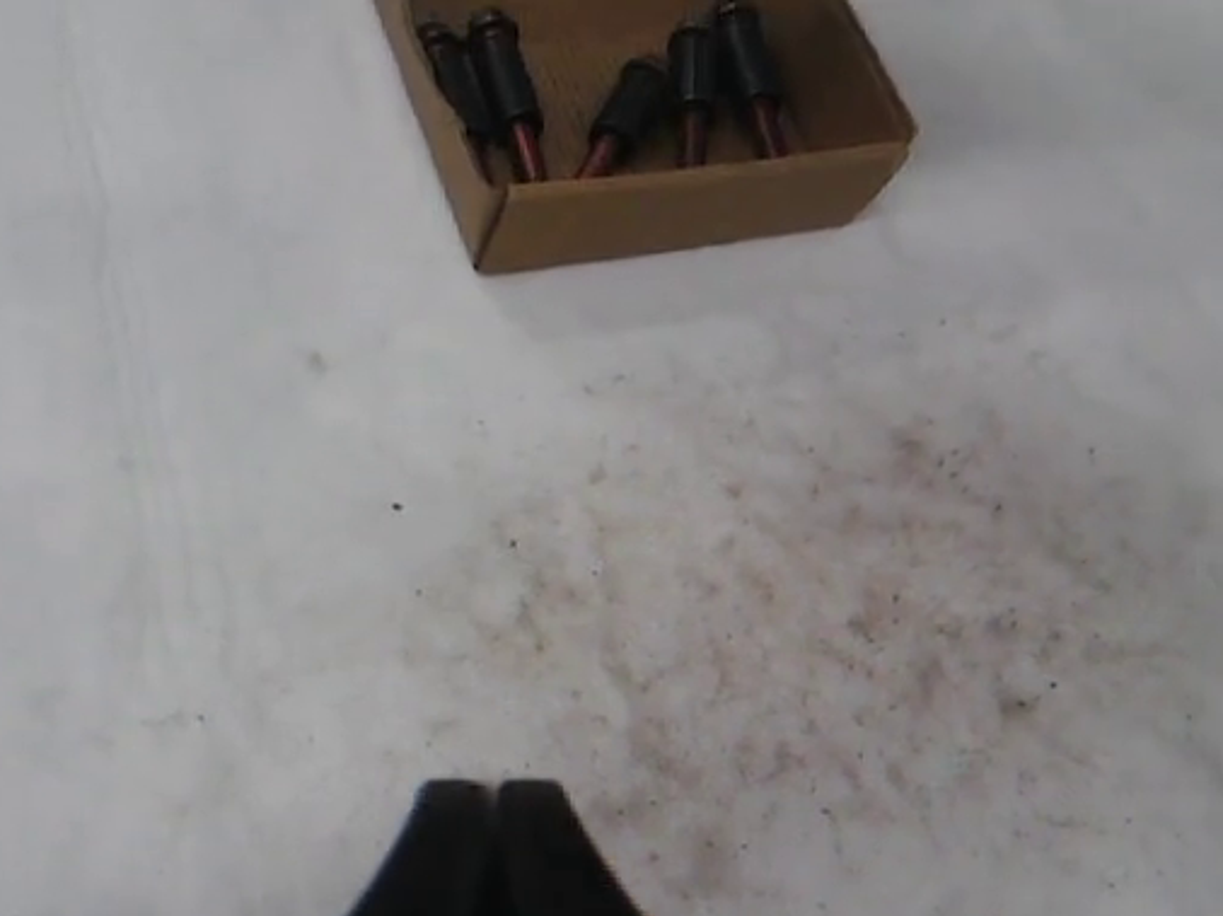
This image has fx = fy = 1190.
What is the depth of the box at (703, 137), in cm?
41.3
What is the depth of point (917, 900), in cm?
33.5
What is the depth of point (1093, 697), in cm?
37.6
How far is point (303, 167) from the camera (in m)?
0.41
